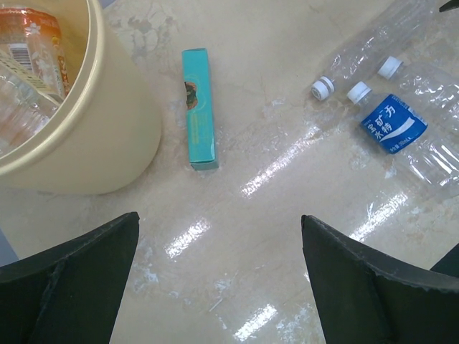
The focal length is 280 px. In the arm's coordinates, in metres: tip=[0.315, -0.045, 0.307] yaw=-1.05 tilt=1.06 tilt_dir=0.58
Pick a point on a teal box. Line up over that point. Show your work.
Teal box: pixel (196, 73)
Going straight down, the gripper lands at: (244, 230)
Error right in the picture ≈ -0.070 m
Error up in the picture ≈ 0.238 m
Picture right, in the arm's axes = (cos(yaw), sin(yaw)) = (cos(-1.05), sin(-1.05)) = (0.498, -0.867)
Picture up, in the arm's axes = (-sin(yaw), cos(yaw)) = (0.867, 0.498)
Move = error right × picture right + error up × picture up = -0.070 × (0.498, -0.867) + 0.238 × (0.867, 0.498) = (0.171, 0.179) m
New position = tip + move = (0.315, -0.045) + (0.171, 0.179) = (0.486, 0.134) m
Length of the move = √(0.171² + 0.179²) = 0.248 m
Already lined up (within 0.02 m)? 0.248 ≥ 0.02, so no
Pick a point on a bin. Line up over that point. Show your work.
Bin: pixel (99, 141)
Going straight down, the gripper lands at: (244, 230)
Error right in the picture ≈ -0.140 m
Error up in the picture ≈ 0.086 m
Picture right, in the arm's axes = (cos(yaw), sin(yaw)) = (cos(-1.05), sin(-1.05)) = (0.498, -0.867)
Picture up, in the arm's axes = (-sin(yaw), cos(yaw)) = (0.867, 0.498)
Move = error right × picture right + error up × picture up = -0.140 × (0.498, -0.867) + 0.086 × (0.867, 0.498) = (0.005, 0.164) m
New position = tip + move = (0.315, -0.045) + (0.005, 0.164) = (0.320, 0.119) m
Length of the move = √(0.005² + 0.164²) = 0.164 m
Already lined up (within 0.02 m)? 0.164 ≥ 0.02, so no
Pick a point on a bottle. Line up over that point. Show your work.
Bottle: pixel (427, 159)
Going straight down, the gripper lands at: (244, 230)
Error right in the picture ≈ 0.287 m
Error up in the picture ≈ 0.106 m
Picture right, in the arm's axes = (cos(yaw), sin(yaw)) = (cos(-1.05), sin(-1.05)) = (0.498, -0.867)
Picture up, in the arm's axes = (-sin(yaw), cos(yaw)) = (0.867, 0.498)
Move = error right × picture right + error up × picture up = 0.287 × (0.498, -0.867) + 0.106 × (0.867, 0.498) = (0.235, -0.196) m
New position = tip + move = (0.315, -0.045) + (0.235, -0.196) = (0.550, -0.241) m
Length of the move = √(0.235² + (-0.196)²) = 0.306 m
Already lined up (within 0.02 m)? 0.306 ≥ 0.02, so no
